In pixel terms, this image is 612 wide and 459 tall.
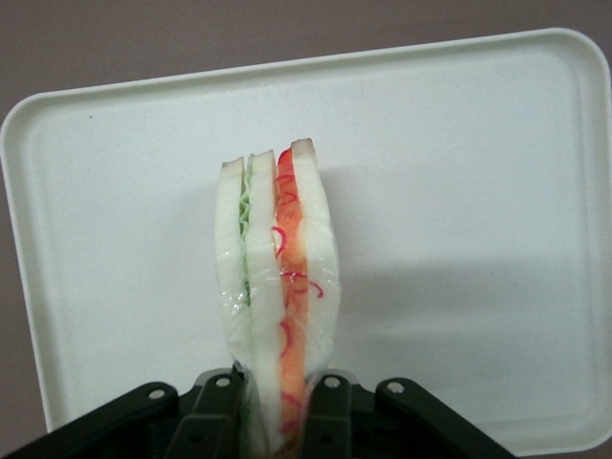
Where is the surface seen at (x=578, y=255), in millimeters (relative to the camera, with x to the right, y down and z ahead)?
(174, 14, 238)

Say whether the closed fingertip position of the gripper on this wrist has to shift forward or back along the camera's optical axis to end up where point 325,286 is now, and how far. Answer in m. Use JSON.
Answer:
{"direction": "back", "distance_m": 0.033}

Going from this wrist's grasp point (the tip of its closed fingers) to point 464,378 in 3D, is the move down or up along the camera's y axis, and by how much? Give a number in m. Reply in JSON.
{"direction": "down", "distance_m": 0.043}

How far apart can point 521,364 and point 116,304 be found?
275 millimetres

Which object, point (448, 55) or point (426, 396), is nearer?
point (426, 396)

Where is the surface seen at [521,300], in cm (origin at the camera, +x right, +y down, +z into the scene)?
(13.9, 4.3, 24.1)

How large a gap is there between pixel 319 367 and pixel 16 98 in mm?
268

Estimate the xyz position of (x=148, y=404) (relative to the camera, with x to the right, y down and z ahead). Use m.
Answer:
(-0.047, 0.050, 0.108)

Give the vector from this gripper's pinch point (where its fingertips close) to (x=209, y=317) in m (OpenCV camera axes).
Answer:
(-0.054, 0.004, 0.085)

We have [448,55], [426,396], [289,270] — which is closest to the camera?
[426,396]

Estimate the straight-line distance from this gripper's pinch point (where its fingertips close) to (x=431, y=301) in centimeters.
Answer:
12.0

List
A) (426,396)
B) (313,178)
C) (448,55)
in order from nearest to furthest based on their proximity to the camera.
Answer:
(426,396) < (313,178) < (448,55)

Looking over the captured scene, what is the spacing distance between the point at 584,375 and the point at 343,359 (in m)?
0.160

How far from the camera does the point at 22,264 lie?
0.796ft

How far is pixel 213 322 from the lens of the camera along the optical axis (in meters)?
0.249

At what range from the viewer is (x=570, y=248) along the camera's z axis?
23.8 cm

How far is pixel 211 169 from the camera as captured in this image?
0.241 metres

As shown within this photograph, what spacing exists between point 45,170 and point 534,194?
32.0 cm

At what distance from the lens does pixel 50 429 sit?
0.828 feet

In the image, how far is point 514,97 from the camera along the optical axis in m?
0.233

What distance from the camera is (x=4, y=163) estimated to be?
23.6cm

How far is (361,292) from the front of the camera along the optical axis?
0.783ft

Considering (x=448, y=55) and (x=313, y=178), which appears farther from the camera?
(x=448, y=55)

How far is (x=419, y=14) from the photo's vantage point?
0.761 ft

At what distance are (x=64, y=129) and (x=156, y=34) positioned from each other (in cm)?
8.6

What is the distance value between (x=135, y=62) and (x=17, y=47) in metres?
0.077

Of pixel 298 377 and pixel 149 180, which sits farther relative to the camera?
pixel 149 180
